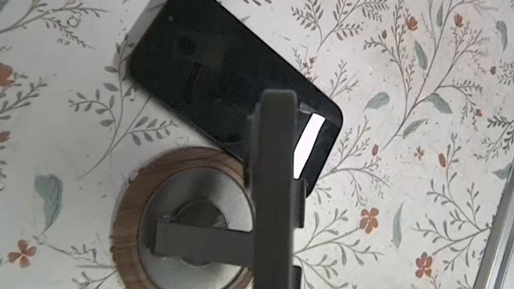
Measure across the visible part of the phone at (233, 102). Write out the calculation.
Physical span ≈ 6.9 cm
Edge pixels: (208, 136), (273, 50)
Apparent span = √((273 − 208)² + (136 − 50)²) = 108 px
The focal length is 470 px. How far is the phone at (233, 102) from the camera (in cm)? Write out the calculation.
Distance = focal length × physical span ÷ apparent span = 470 × 6.9 ÷ 108 = 30.0 cm
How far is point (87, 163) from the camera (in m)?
0.264
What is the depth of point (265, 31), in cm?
32.5
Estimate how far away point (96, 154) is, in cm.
26.7
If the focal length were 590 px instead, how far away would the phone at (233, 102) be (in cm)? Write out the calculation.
Distance = focal length × physical span ÷ apparent span = 590 × 6.9 ÷ 108 = 37.7 cm
